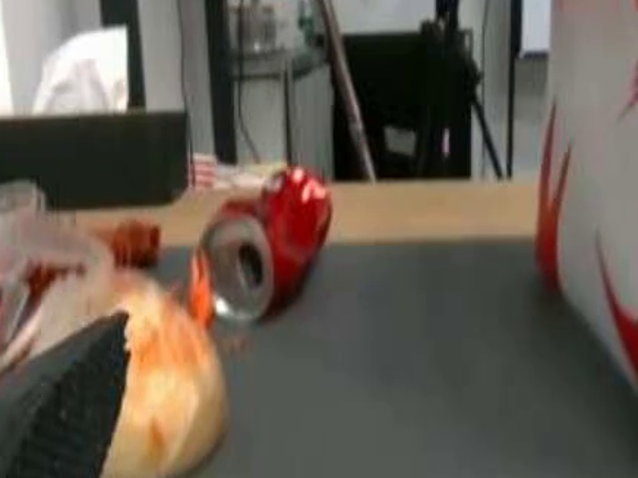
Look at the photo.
(1) How far away from the viewer does the surface at (302, 391) sit?
Solution: ~358 millimetres
(2) Compare the depth of the surface at (350, 101) and the surface at (605, 388). Which is farther?
Solution: the surface at (350, 101)
(3) please estimate depth for the surface at (136, 462)
Solution: ~277 millimetres
(4) Which is closer to the camera if you compare the surface at (397, 135) and the surface at (51, 88)?
Solution: the surface at (51, 88)
